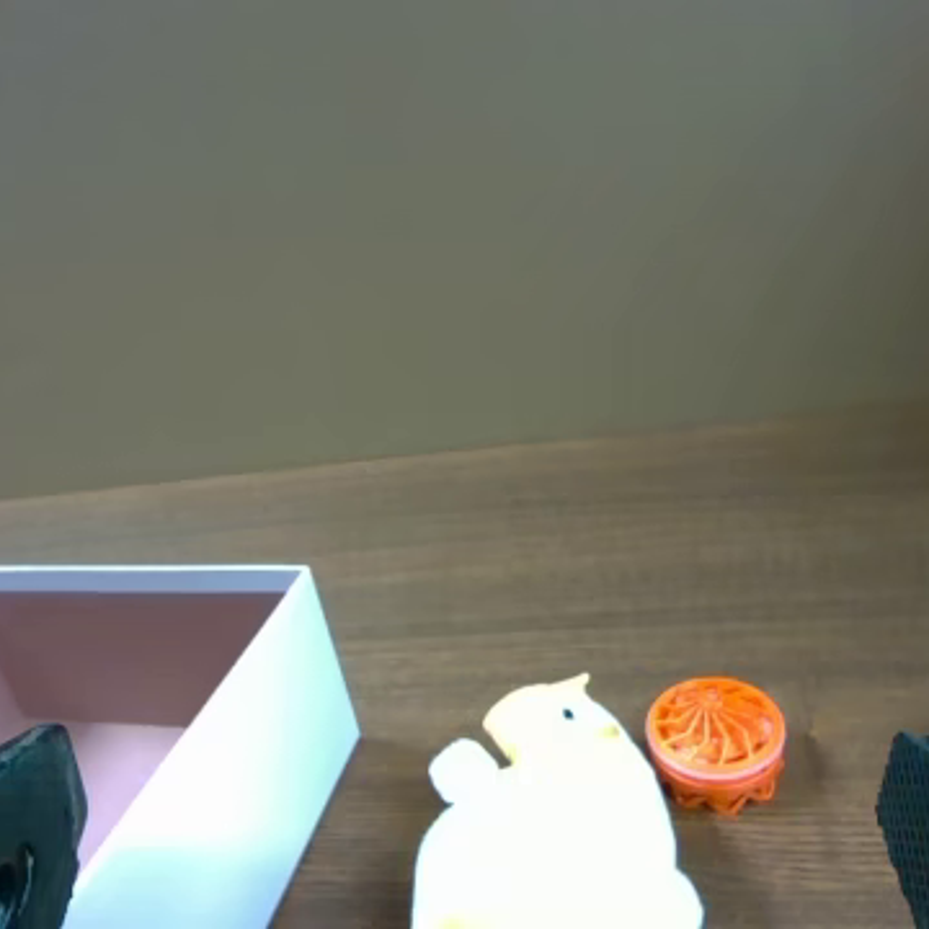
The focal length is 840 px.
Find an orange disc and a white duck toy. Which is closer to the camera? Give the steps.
Orange disc: pixel (713, 718), depth ≈ 32.4 cm
White duck toy: pixel (548, 850), depth ≈ 24.0 cm
Depths: 24.0 < 32.4
Closer to the camera: white duck toy
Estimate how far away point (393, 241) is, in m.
0.585
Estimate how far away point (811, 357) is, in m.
0.602
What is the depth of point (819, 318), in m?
0.589
